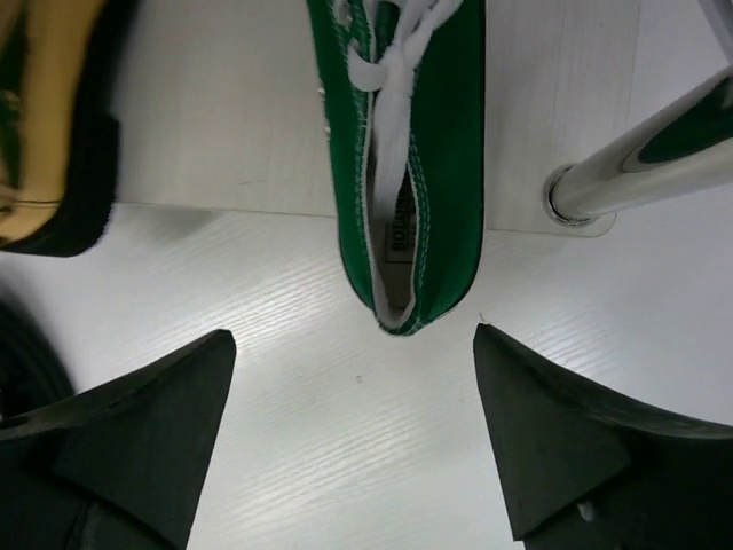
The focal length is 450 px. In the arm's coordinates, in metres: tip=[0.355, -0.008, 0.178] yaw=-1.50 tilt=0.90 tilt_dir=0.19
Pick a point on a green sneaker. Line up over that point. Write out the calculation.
Green sneaker: pixel (401, 62)
Going straight down, the gripper lands at: (396, 311)
Offset right in the image: about 0.018 m
Offset up in the image: about 0.094 m
Image right, in the arm's axes = (cos(yaw), sin(yaw)) = (cos(-1.50), sin(-1.50)) = (0.071, -0.997)
Image up, in the arm's axes = (-sin(yaw), cos(yaw)) = (0.997, 0.071)
Move = offset right * image right + offset up * image up = 0.018 * (0.071, -0.997) + 0.094 * (0.997, 0.071) = (0.095, -0.011) m
Target = tip + move = (0.355, -0.008) + (0.095, -0.011) = (0.450, -0.019) m
Distance to move = sqrt(0.095^2 + (-0.011)^2) = 0.096 m
Lined up before the move (within 0.02 m)? 0.096 >= 0.02, so no
